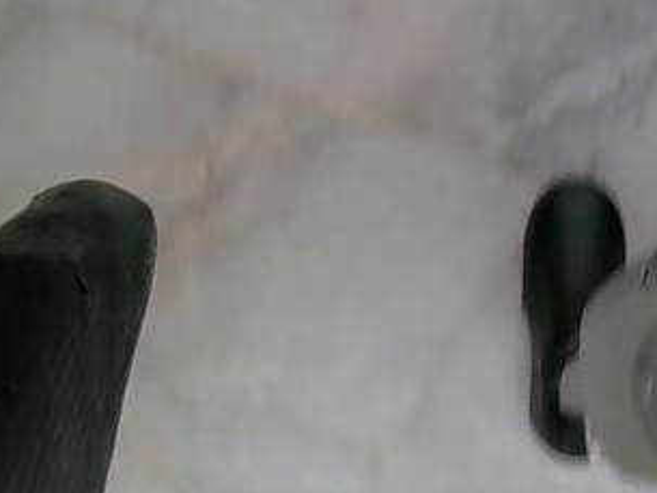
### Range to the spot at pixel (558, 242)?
Roughly 59.9 centimetres from the viewpoint.

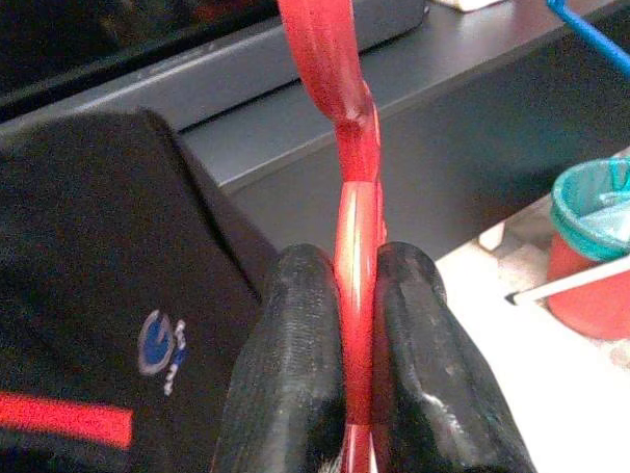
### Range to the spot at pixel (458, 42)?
Roughly 62.3 centimetres from the viewpoint.

